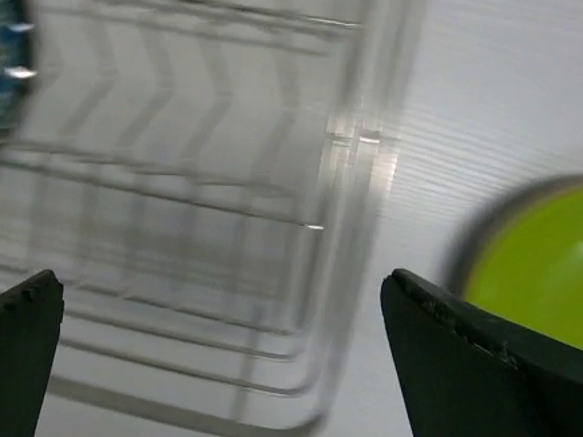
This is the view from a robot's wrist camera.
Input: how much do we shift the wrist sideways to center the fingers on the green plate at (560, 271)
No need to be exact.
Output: I'd say 188 mm right.
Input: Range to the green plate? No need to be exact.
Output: Estimated at 289 mm.
